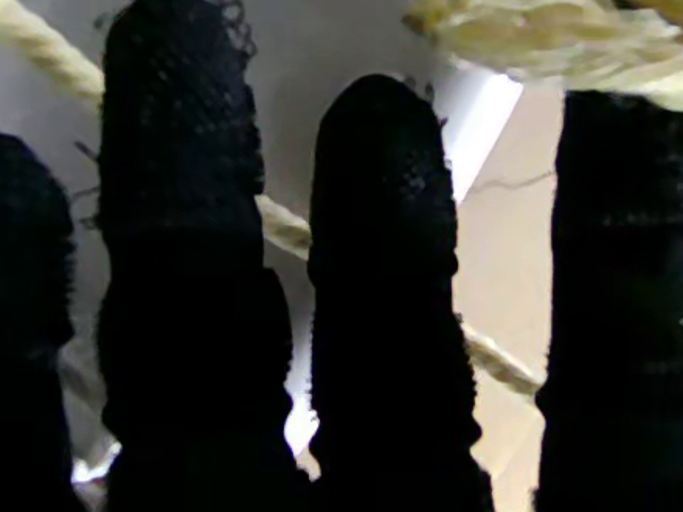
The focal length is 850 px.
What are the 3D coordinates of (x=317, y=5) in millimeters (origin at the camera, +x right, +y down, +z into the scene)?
(-4, -38, 123)

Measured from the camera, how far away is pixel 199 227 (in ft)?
0.285

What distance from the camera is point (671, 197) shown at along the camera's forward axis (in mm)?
99

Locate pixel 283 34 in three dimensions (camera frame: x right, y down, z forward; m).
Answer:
(-0.009, -0.034, 0.125)

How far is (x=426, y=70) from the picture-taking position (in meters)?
0.124

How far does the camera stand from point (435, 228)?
10.1 cm

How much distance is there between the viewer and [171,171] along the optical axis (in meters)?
0.087

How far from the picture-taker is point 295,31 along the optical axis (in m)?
0.125

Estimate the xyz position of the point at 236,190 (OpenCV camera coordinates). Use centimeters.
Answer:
(-1.1, -0.7, 9.0)

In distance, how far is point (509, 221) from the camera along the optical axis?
34.7 cm

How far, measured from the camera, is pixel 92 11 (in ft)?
0.416

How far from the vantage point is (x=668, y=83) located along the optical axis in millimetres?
96
